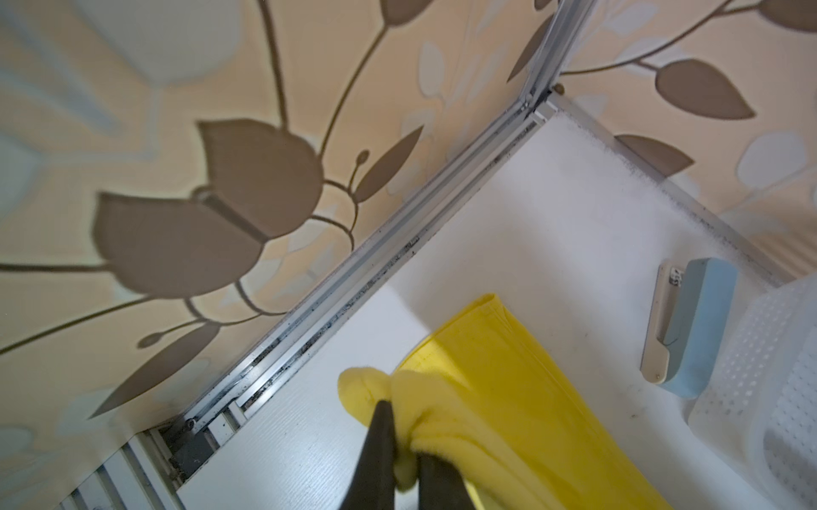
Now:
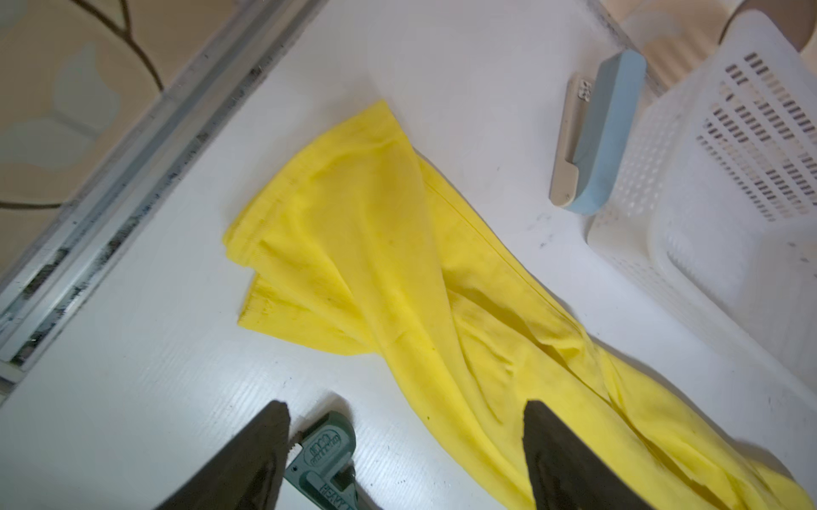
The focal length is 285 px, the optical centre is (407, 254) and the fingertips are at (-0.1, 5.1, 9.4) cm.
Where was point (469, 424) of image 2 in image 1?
out of view
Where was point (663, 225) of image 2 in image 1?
[762, 432]
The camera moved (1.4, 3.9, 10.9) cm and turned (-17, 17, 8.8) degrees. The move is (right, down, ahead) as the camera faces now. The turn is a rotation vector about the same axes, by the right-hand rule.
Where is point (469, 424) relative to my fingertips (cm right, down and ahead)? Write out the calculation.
In image 1: out of view, so can't triangulate
Depth: about 26.7 cm
Right of the camera: about 5.8 cm
Down from the camera: about 14.9 cm
From the fingertips = (right, down, depth) - fingertips = (5.8, 14.9, 26.7) - (-0.1, 5.1, 9.4) = (5.9, 9.8, 17.3) cm
If I closed now, would that point be between the fingertips? no
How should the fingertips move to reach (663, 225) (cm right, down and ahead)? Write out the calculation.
In image 1: (762, 432)
Lens distortion: small
Without the rotation = (762, 432) rotated by (17, -17, -8.8) degrees = (592, 271)
Parallax in x = 592 - 663 = -71 px
Pixels from centre = 592 - 407 = 185 px
Depth = (focal length * move right - pixels from centre * move ahead) / parallax = (285 * 1.4 - 185 * 10.9) / (-71) = (399 - 2016.5) / (-71) = -1617.5 / (-71) = 22.8 cm
Right of the camera = (x - centre x) * depth / focal length = (663 - 407) * 22.8 / 285 = 20.5 cm
Down from the camera = (y - centre y) * depth / focal length = (225 - 254) * 22.8 / 285 = -2.3 cm
From the fingertips = (right, down, depth) - fingertips = (20.5, -2.3, 22.8) - (-0.1, 5.1, 9.4) = (20.6, -7.4, 13.4) cm
If I closed now, would that point be between the fingertips? no
